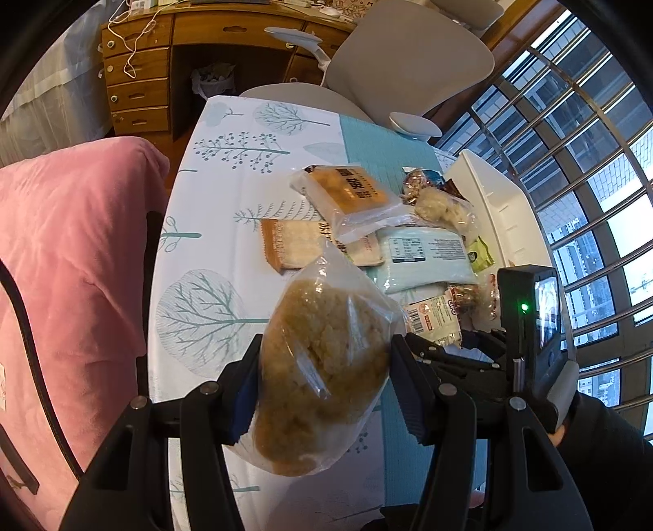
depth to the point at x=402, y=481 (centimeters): 21
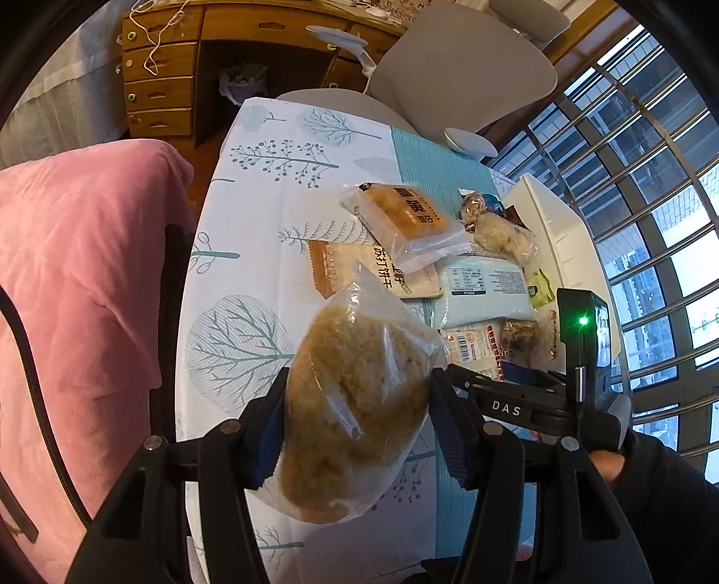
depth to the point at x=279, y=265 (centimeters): 24
